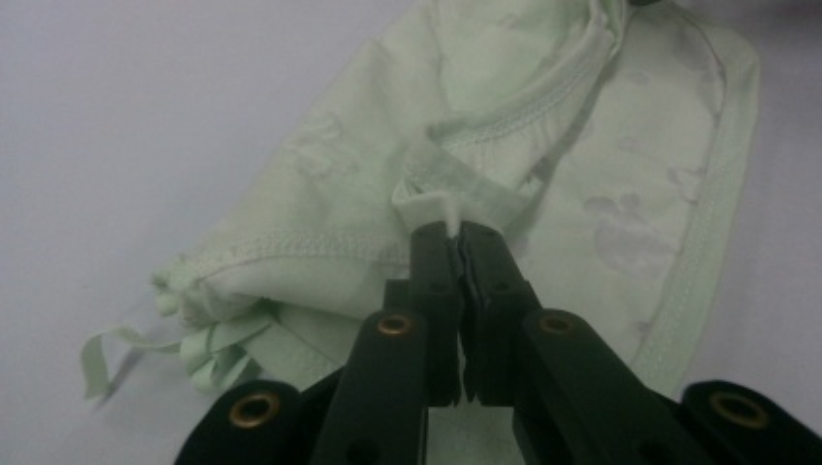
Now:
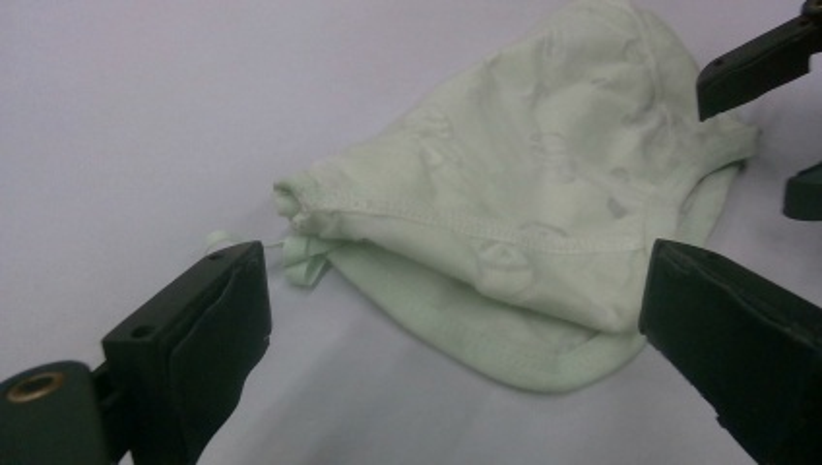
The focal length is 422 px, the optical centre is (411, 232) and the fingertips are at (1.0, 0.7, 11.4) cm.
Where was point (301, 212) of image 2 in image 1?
[178, 301]
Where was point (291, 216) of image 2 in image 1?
[177, 312]
